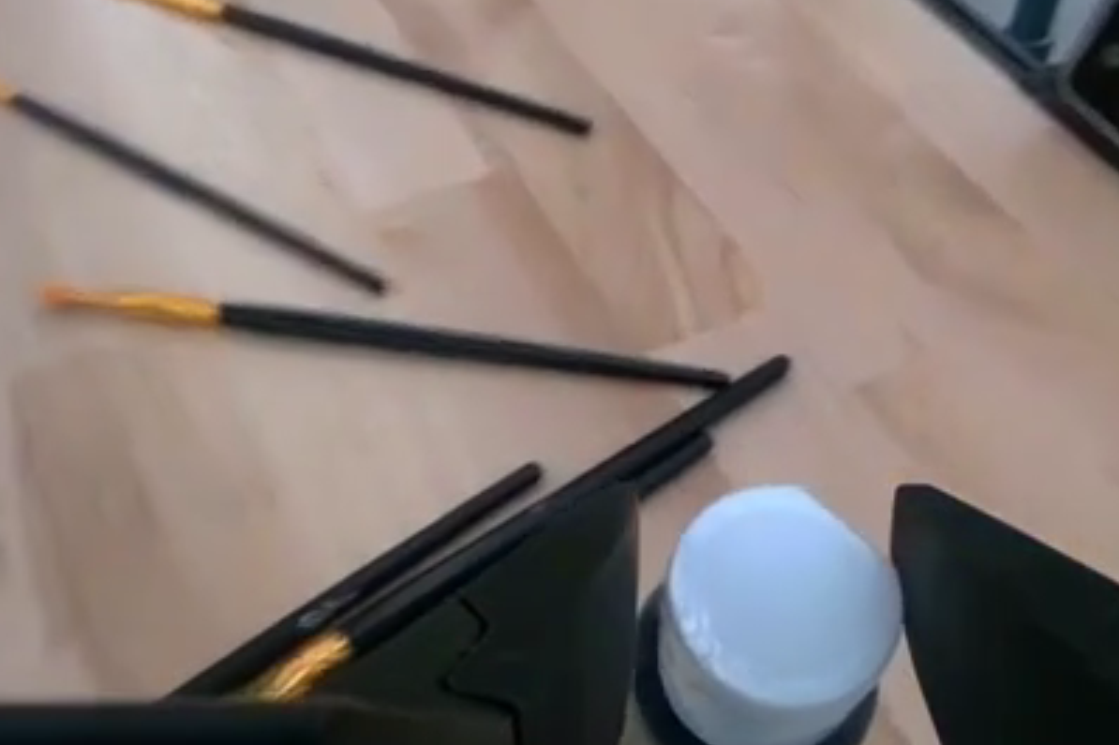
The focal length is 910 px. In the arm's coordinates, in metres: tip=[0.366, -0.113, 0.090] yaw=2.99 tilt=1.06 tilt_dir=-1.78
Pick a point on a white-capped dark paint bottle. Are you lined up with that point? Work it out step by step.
White-capped dark paint bottle: pixel (763, 625)
Spot straight below the gripper: (772, 532)
Gap right in the image ~ -0.002 m
Gap up in the image ~ -0.012 m
Image right, in the arm's axes = (cos(yaw), sin(yaw)) = (cos(2.99), sin(2.99)) = (-0.989, 0.151)
Image up, in the arm's axes = (-sin(yaw), cos(yaw)) = (-0.151, -0.989)
Move = gap right * image right + gap up * image up = -0.002 * (-0.989, 0.151) + (-0.012) * (-0.151, -0.989) = (0.004, 0.012) m
New position = tip + move = (0.366, -0.113) + (0.004, 0.012) = (0.370, -0.101) m
Length of the move = sqrt(0.004**2 + 0.012**2) = 0.013 m
Lined up (within 0.02 m)? 0.013 < 0.02, so yes
